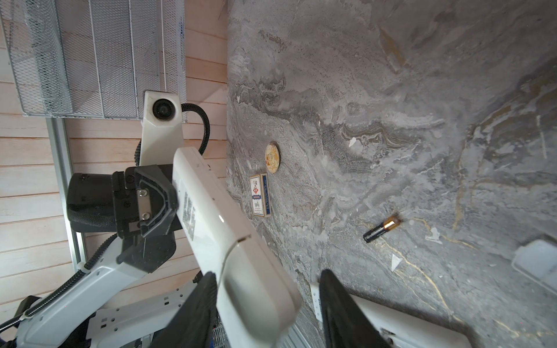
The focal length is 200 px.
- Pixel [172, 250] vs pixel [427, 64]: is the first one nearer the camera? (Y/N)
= N
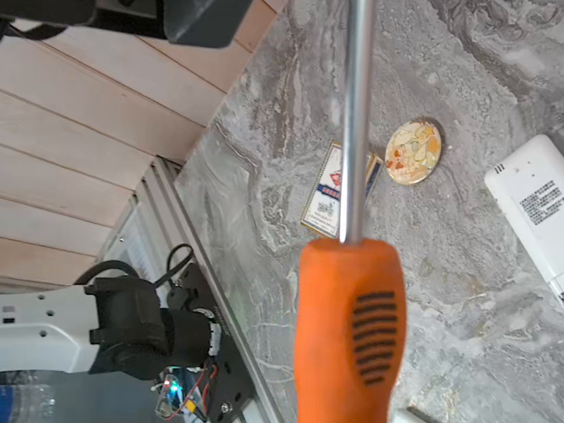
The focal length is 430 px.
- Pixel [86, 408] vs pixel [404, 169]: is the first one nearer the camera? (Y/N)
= N
